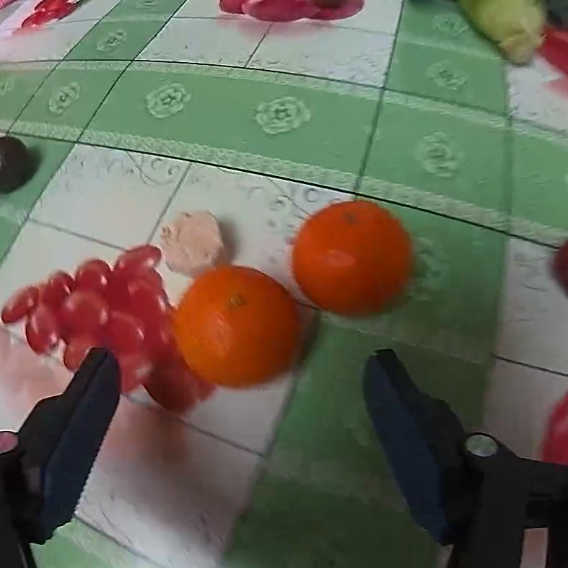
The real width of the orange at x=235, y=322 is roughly 3.5 cm.
